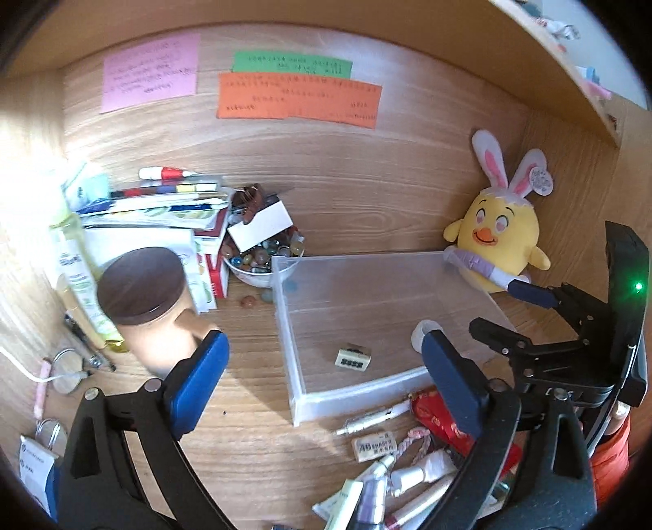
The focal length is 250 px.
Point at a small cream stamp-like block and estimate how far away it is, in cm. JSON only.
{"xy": [353, 356], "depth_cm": 24.2}
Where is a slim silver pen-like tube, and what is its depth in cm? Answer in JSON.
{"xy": [372, 420], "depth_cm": 20.5}
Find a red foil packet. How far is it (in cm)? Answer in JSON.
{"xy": [437, 414], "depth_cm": 18.8}
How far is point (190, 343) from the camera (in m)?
0.199
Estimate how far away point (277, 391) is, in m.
0.228
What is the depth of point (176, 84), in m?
0.206
